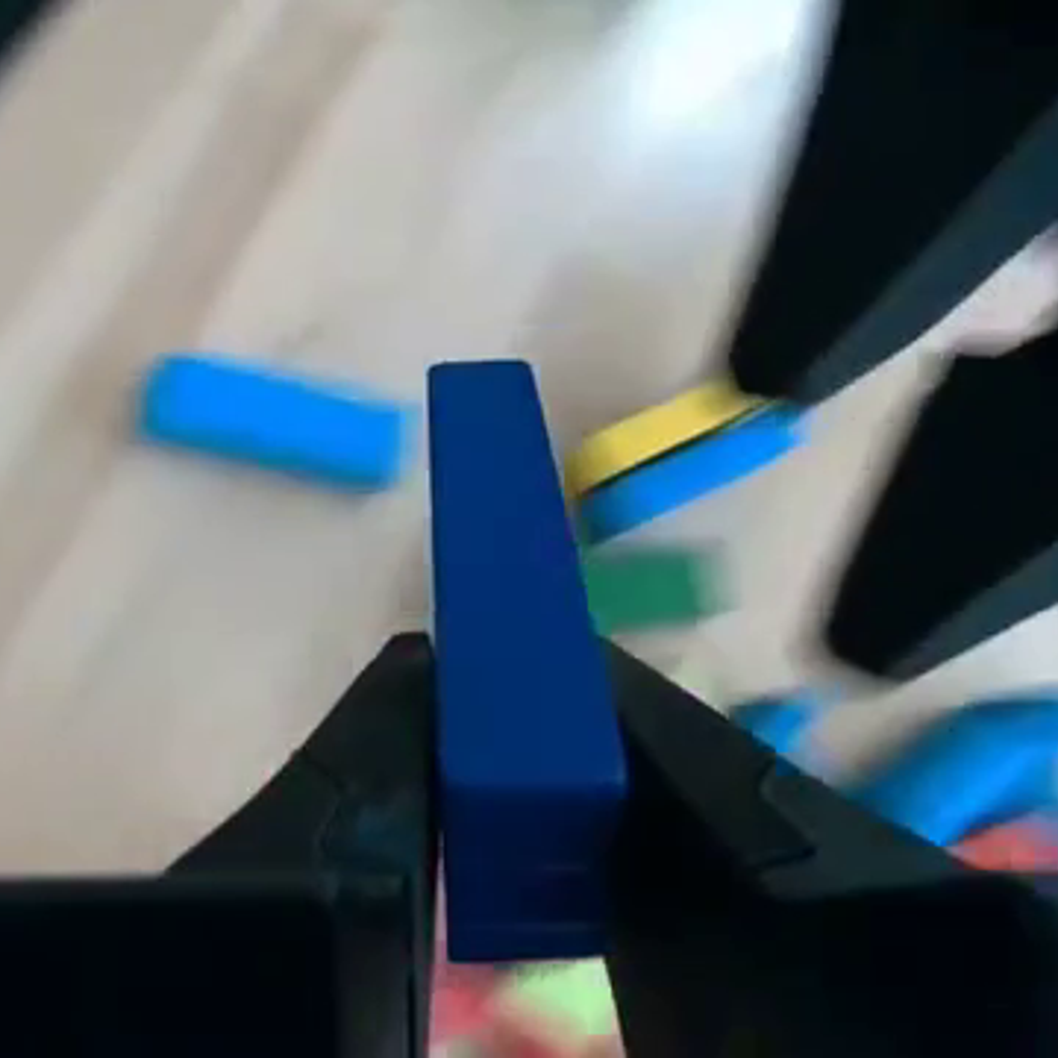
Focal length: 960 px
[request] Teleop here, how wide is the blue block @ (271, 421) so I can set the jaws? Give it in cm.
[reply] 2.7 centimeters
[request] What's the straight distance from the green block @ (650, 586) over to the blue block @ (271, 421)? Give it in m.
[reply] 0.128 meters
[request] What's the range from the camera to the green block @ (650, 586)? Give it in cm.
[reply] 29.8 centimeters
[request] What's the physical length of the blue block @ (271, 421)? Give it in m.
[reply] 0.077 meters
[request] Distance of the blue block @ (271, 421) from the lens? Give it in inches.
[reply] 10.9 inches
